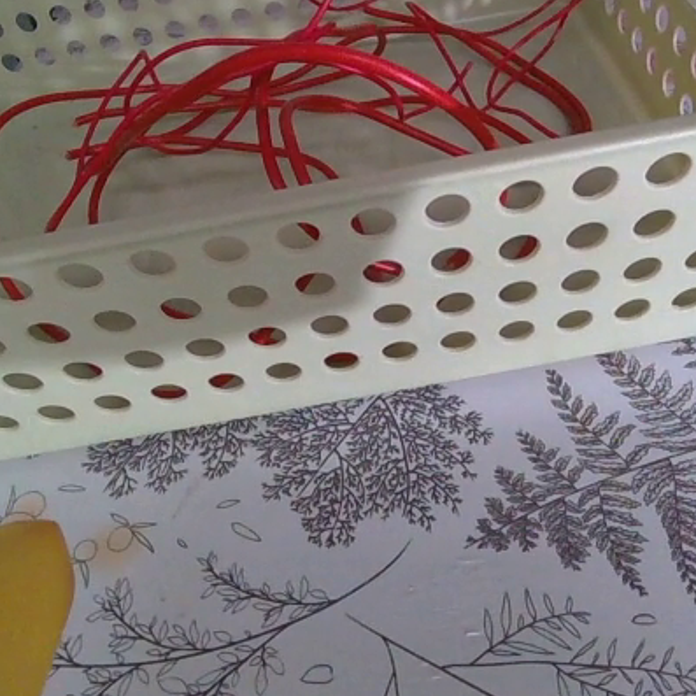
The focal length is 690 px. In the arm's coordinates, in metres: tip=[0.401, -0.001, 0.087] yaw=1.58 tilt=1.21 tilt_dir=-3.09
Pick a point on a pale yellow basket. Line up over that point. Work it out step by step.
Pale yellow basket: pixel (675, 220)
Where the gripper would land: (445, 682)
Offset right in the picture ≈ 0.058 m
Offset up in the picture ≈ 0.072 m
Picture right, in the arm's axes = (cos(yaw), sin(yaw)) = (cos(1.58), sin(1.58)) = (-0.009, 1.000)
Picture up, in the arm's axes = (-sin(yaw), cos(yaw)) = (-1.000, -0.009)
Move = offset right × picture right + offset up × picture up = 0.058 × (-0.009, 1.000) + 0.072 × (-1.000, -0.009) = (-0.073, 0.057) m
New position = tip + move = (0.401, -0.001) + (-0.073, 0.057) = (0.328, 0.056) m
Distance to move = √((-0.073)² + 0.057²) = 0.093 m
Lined up before the move (within 0.02 m)? 0.093 ≥ 0.02, so no
